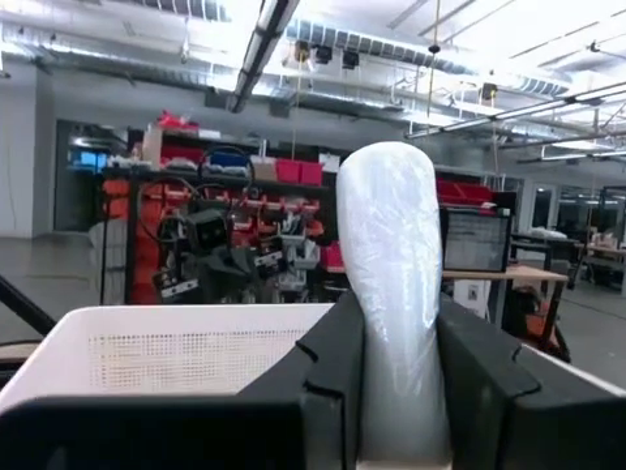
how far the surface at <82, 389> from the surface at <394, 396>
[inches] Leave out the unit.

13.6

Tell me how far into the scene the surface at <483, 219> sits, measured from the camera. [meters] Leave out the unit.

2.461

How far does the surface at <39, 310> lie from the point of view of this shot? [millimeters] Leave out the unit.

680

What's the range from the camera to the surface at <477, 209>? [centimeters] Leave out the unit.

245.6

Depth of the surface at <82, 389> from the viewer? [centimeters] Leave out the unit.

35.0

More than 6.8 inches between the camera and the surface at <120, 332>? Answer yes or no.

yes

